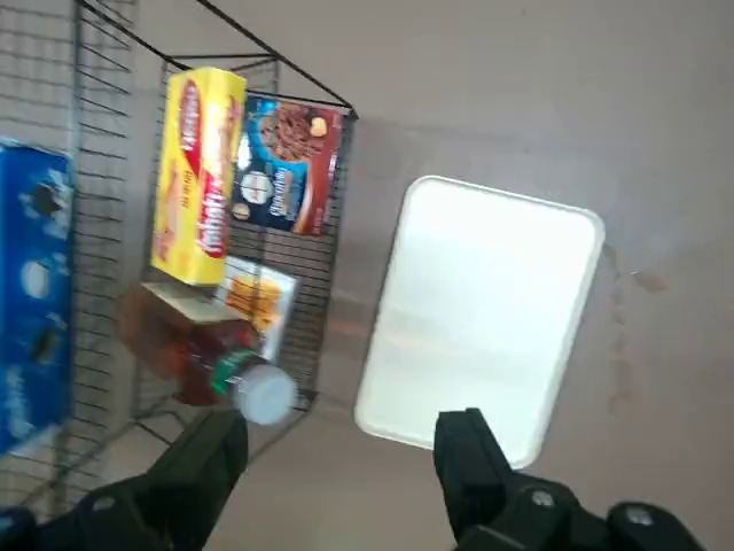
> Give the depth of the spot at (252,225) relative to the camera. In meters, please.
0.627 m
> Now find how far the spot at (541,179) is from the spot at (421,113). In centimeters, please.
18.4 cm
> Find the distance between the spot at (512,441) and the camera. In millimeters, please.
645 mm
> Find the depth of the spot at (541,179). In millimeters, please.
590 mm
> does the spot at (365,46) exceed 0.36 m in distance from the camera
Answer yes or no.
yes
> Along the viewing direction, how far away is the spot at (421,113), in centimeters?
59.0 cm
